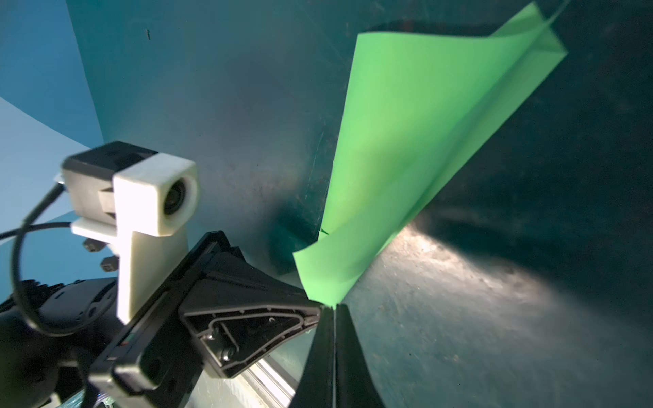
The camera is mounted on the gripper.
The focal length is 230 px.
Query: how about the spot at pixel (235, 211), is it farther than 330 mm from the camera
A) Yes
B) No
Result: B
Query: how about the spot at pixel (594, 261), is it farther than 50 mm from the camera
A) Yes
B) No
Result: A
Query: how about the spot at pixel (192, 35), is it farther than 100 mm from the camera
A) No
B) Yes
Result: B
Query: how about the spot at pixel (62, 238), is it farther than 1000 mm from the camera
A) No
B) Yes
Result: A
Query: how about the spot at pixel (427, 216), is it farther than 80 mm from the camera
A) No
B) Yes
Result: B
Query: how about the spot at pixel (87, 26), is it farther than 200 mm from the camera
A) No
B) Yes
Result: B
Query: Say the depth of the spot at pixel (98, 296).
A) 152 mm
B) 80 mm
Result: A
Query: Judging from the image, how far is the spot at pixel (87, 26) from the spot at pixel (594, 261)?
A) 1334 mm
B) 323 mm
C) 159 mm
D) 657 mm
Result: D
